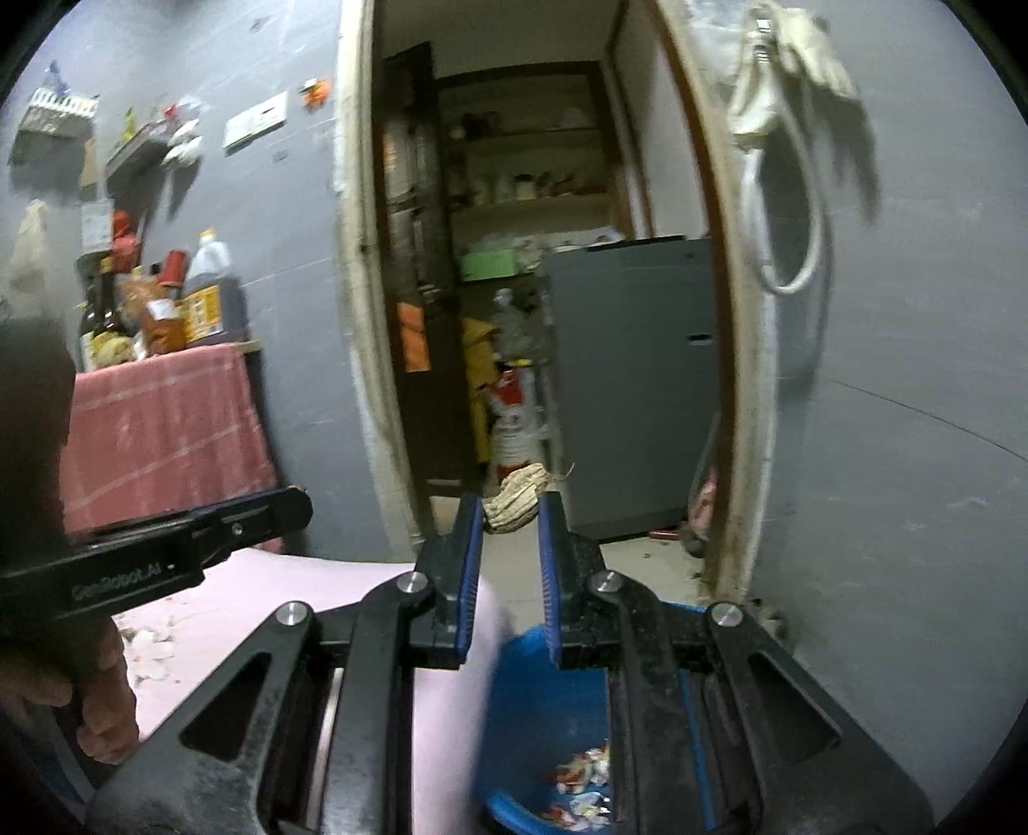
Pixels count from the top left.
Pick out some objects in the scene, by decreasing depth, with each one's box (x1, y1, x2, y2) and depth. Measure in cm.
green box: [461, 249, 518, 282]; 170.3 cm
wooden door: [375, 43, 479, 533]; 142.8 cm
gray refrigerator: [540, 238, 718, 539]; 99.8 cm
white wall switch: [223, 92, 288, 149]; 54.8 cm
white shower hose: [741, 53, 824, 296]; 54.2 cm

